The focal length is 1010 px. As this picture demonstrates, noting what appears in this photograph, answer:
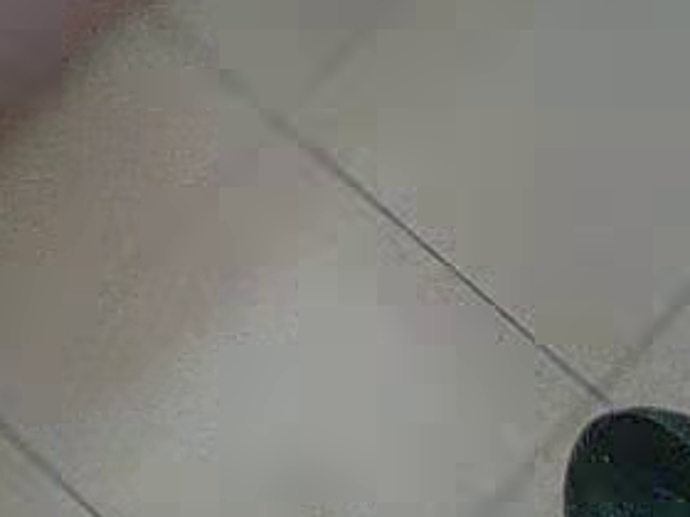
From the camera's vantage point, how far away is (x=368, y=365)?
0.697 m

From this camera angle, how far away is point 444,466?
683mm

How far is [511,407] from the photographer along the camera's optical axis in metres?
0.693

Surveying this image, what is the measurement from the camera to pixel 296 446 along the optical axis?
2.245ft

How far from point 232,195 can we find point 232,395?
0.469 ft

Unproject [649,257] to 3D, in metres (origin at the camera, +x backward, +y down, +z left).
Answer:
(-0.716, 0.002, -0.206)

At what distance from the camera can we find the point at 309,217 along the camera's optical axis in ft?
2.349

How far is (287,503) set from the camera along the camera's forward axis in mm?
676

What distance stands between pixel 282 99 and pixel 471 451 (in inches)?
11.13

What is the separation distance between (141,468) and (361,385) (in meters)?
0.165

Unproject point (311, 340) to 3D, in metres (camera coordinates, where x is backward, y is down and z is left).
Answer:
(-0.700, 0.059, 0.025)

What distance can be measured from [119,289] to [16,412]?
116 millimetres

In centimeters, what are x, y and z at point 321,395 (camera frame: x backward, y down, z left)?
(-69.2, 9.6, 1.7)

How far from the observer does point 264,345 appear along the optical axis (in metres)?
0.698

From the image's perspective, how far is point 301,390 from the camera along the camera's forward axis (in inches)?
27.27

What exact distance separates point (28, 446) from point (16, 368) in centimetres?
5.8

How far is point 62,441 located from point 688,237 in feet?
1.503

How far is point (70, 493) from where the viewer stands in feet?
2.216
